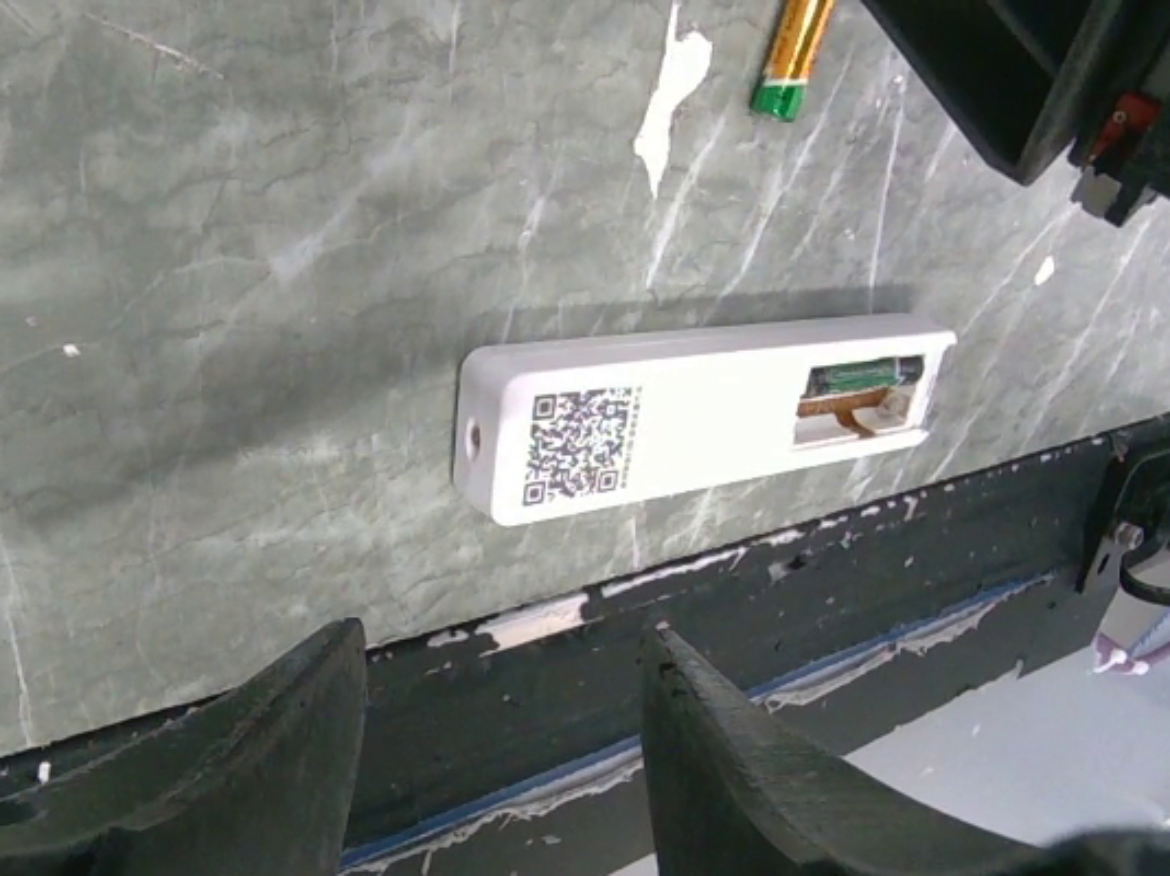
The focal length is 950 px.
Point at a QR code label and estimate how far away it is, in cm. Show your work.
Pixel: (583, 421)
Edge pixels: (577, 497), (584, 392)
Apparent size = √((584 − 577)² + (497 − 392)²) = 105 px
Real size ≈ 2.4 cm
Distance = focal length × real size / apparent size = 950 × 2.4 / 105 = 21.7 cm
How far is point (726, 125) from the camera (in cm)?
21.5
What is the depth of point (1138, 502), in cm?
41.5
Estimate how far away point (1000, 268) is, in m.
0.297
